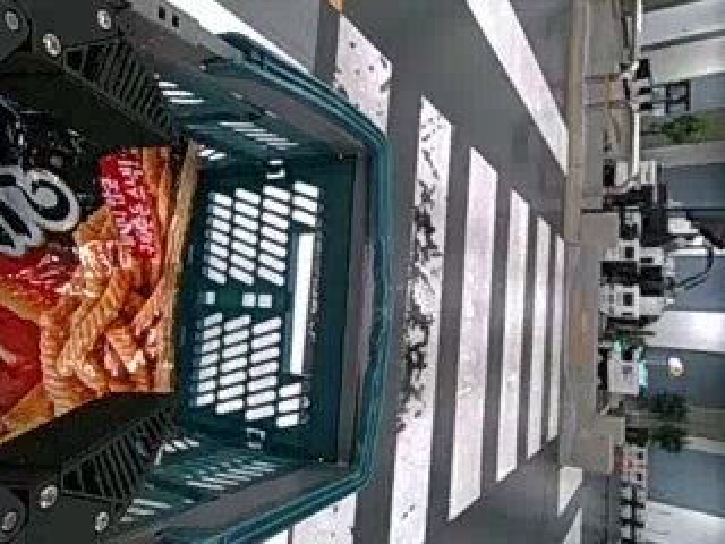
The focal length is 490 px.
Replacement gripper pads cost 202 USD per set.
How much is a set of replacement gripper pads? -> 202 USD per set
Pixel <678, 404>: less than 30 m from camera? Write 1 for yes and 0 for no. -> 1
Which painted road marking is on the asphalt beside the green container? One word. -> Crosswalk
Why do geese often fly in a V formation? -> It saves energy, since each bird gets lift from the air moved by the one ahead.
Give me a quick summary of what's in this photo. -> A sideways view of a green plastic basket with a snack bag at the gripper, held over a street with white crosswalk stripes and parked scooters in the background.
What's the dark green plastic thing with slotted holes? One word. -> Basket
